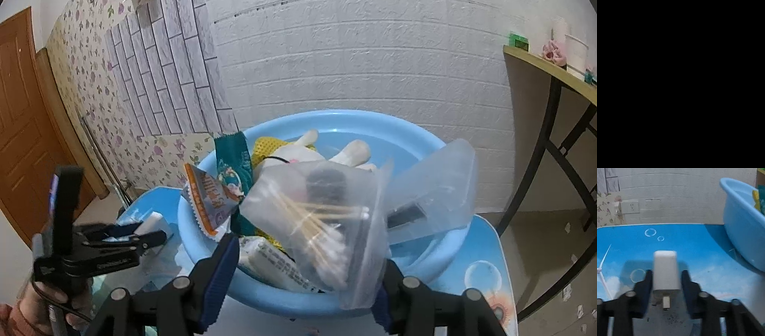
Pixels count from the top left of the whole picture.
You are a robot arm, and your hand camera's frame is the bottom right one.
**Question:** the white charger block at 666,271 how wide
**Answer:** That'd be about 2.6 centimetres.

